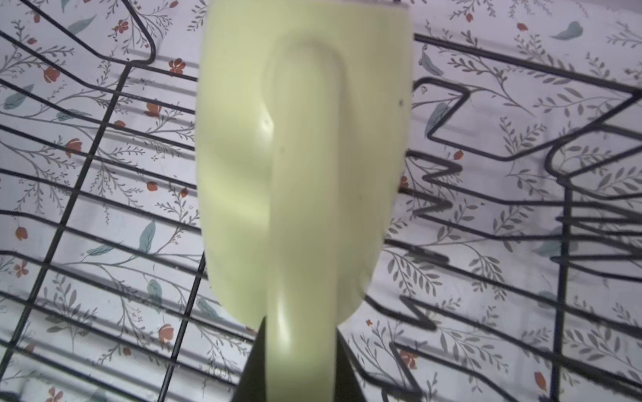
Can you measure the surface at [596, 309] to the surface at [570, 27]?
211 millimeters
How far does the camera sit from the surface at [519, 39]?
232 millimeters
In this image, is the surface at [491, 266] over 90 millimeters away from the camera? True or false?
True
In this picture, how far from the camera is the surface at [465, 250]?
206 millimeters
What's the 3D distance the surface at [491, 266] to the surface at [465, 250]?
20 millimeters
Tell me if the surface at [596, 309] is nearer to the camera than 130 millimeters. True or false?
False
